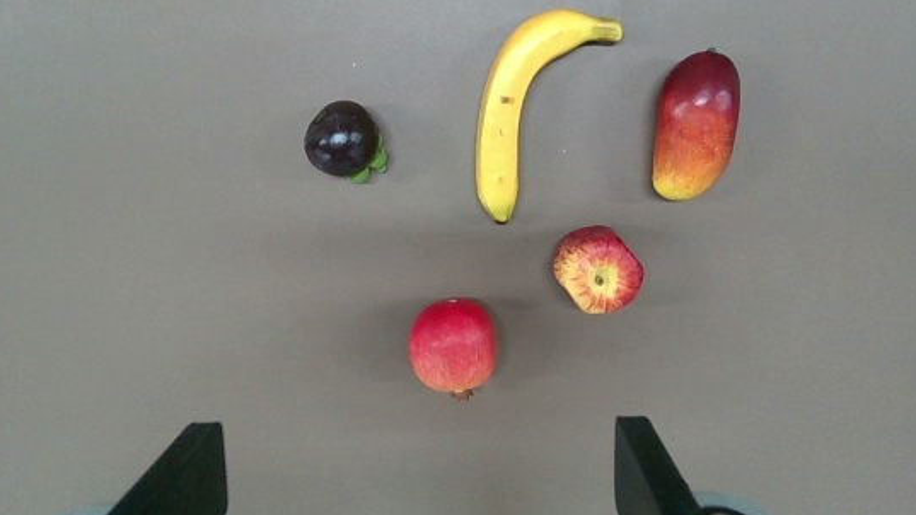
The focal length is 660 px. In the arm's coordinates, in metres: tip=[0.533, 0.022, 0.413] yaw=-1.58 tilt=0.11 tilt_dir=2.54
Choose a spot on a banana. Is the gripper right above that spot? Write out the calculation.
Banana: pixel (507, 108)
Spot straight below the gripper: (481, 177)
Offset right in the picture ~ 0.021 m
Offset up in the picture ~ 0.057 m
Picture right, in the arm's axes = (cos(yaw), sin(yaw)) = (cos(-1.58), sin(-1.58)) = (-0.009, -1.000)
Picture up, in the arm's axes = (-sin(yaw), cos(yaw)) = (1.000, -0.009)
Move = offset right * picture right + offset up * picture up = 0.021 * (-0.009, -1.000) + 0.057 * (1.000, -0.009) = (0.057, -0.022) m
Target = tip + move = (0.533, 0.022) + (0.057, -0.022) = (0.590, 0.000) m
Distance to move = sqrt(0.057**2 + (-0.022)**2) = 0.061 m
Lined up (within 0.02 m)? 0.061 >= 0.02, so no
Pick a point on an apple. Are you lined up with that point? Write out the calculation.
Apple: pixel (597, 270)
Spot straight below the gripper: (481, 177)
Offset right in the picture ~ 0.093 m
Offset up in the picture ~ -0.069 m
Picture right, in the arm's axes = (cos(yaw), sin(yaw)) = (cos(-1.58), sin(-1.58)) = (-0.009, -1.000)
Picture up, in the arm's axes = (-sin(yaw), cos(yaw)) = (1.000, -0.009)
Move = offset right * picture right + offset up * picture up = 0.093 * (-0.009, -1.000) + (-0.069) * (1.000, -0.009) = (-0.070, -0.092) m
Target = tip + move = (0.533, 0.022) + (-0.070, -0.092) = (0.463, -0.070) m
Distance to move = sqrt((-0.070)**2 + (-0.092)**2) = 0.116 m
Lined up (within 0.02 m)? 0.116 >= 0.02, so no
